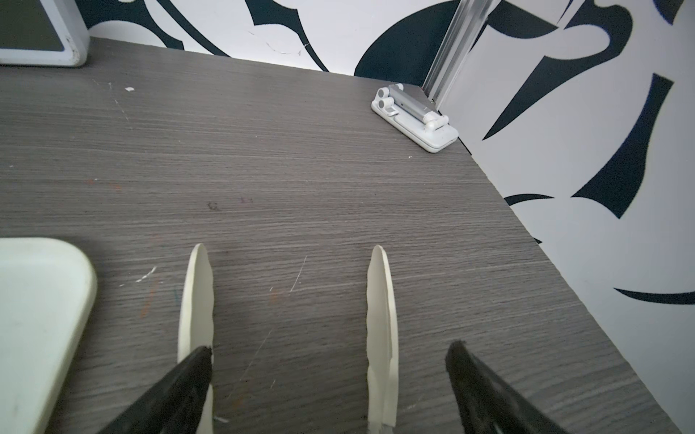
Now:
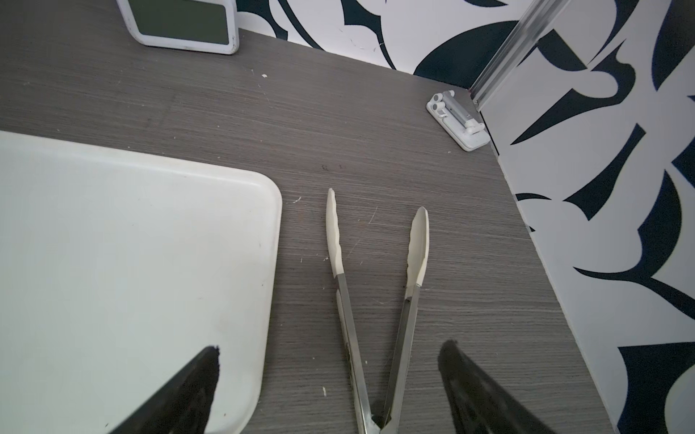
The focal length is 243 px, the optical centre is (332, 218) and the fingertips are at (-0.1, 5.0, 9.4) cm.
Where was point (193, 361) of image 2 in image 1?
out of view
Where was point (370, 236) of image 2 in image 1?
[294, 317]
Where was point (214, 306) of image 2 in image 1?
out of view
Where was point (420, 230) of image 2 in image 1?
[379, 291]
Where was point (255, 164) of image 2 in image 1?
[71, 220]
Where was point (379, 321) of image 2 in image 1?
out of view
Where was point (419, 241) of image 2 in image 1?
[380, 312]
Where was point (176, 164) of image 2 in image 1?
out of view
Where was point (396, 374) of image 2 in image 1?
out of view
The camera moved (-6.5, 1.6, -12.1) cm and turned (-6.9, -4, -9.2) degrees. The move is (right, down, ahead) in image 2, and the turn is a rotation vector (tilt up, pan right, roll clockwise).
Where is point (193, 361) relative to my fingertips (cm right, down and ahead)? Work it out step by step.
Same point in image 1: out of view, so can't triangulate
Depth by eye ≈ 7.5 cm
Right of the camera ≈ -4.2 cm
Down from the camera ≈ 4.1 cm
Offset = (right, down, depth) - fingertips = (-4.2, 4.1, 7.5) - (-0.1, 5.0, 9.4) = (-4.1, -0.9, -1.9) cm
Is that point where the fingertips would close? maybe
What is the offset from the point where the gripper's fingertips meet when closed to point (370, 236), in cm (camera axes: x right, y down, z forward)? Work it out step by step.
Same point in image 1: (294, 317)
Lens distortion: small
With the camera's turn undone = (294, 317) rotated by (6.9, 4, 9.2) degrees = (300, 278)
Shift in x = 300 - 370 = -70 px
Pixels from centre = 300 - 332 = -32 px
Depth = (focal length × move right - pixels from centre × move ahead) / shift = (243 × (-6.5) - (-32) × (-12.1)) / (-70) = (-1579.5 - 387.2) / (-70) = -1966.7 / (-70) = 28.1 cm
Right of the camera = (x - centre x) × depth / focal length = (370 - 332) × 28.1 / 243 = 4.4 cm
Down from the camera = (y - centre y) × depth / focal length = (236 - 218) × 28.1 / 243 = 2.1 cm
Offset = (right, down, depth) - fingertips = (4.4, 2.1, 28.1) - (-0.1, 5.0, 9.4) = (4.5, -2.9, 18.7) cm
Is that point where the fingertips would close? no
